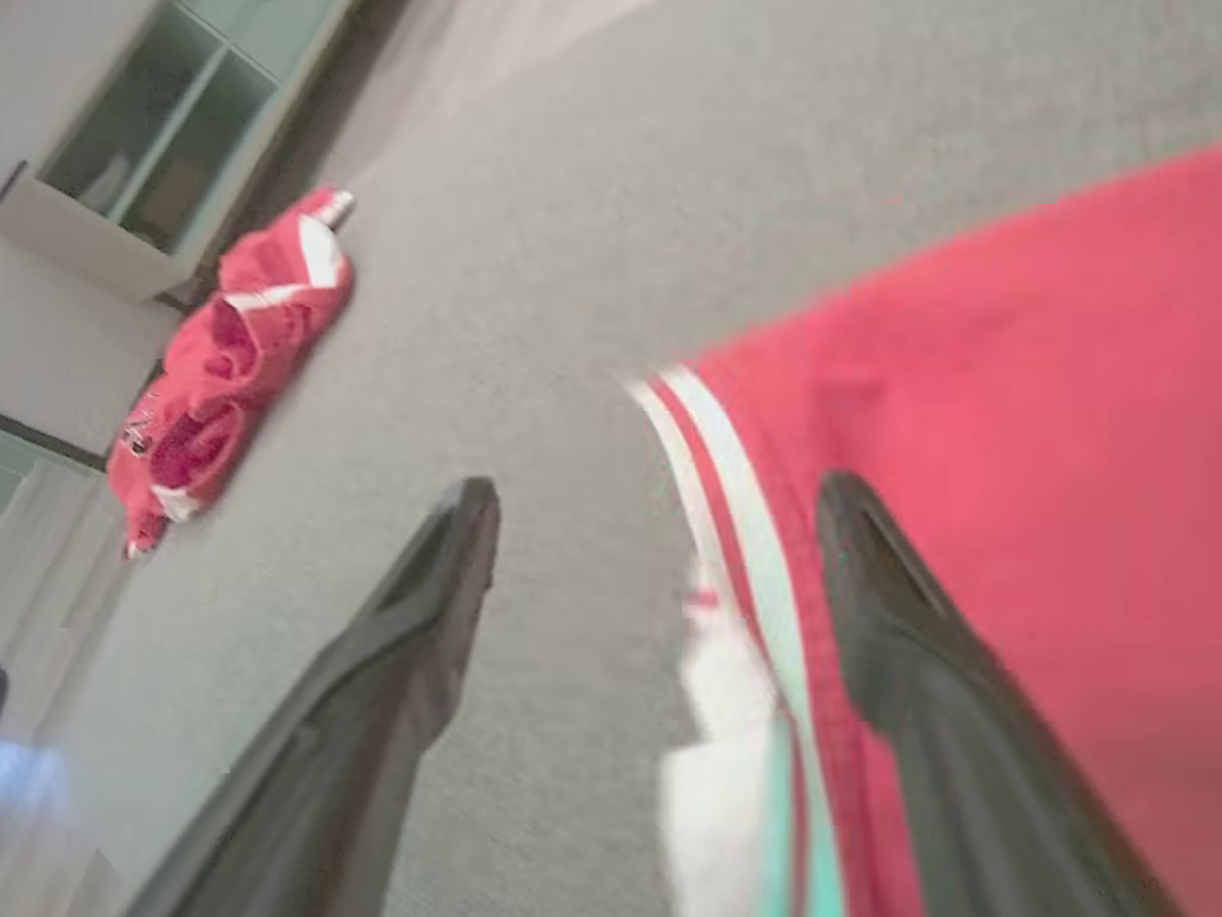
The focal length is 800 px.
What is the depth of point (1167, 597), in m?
0.12
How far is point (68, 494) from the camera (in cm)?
213.7
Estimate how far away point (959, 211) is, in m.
0.19
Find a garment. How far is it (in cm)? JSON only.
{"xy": [251, 329], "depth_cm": 42.9}
